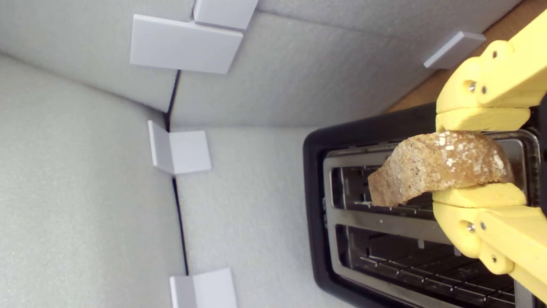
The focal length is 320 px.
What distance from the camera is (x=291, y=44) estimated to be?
16.91 inches

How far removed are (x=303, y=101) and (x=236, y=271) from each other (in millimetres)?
310

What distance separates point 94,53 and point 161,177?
18.7cm

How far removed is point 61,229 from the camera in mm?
294

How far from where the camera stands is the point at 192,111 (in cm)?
52.2

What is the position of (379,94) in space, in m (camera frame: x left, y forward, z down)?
(-0.220, 0.609, -0.126)

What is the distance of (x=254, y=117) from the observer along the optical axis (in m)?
0.582

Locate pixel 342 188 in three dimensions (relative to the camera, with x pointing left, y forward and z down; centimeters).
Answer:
(-10.8, 43.5, 3.8)

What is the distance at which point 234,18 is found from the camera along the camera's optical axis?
0.367m

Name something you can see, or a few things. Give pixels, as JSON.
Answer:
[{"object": "bread", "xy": [436, 169]}]

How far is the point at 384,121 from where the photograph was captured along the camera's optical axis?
0.363 m

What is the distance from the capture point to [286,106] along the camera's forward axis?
571 mm

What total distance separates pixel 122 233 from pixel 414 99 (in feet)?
1.904

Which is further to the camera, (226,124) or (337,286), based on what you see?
(226,124)

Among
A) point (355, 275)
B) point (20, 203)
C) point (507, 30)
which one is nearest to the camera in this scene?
point (20, 203)

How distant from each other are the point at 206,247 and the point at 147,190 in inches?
5.10

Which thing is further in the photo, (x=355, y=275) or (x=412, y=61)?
(x=412, y=61)

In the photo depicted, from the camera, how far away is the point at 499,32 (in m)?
0.501
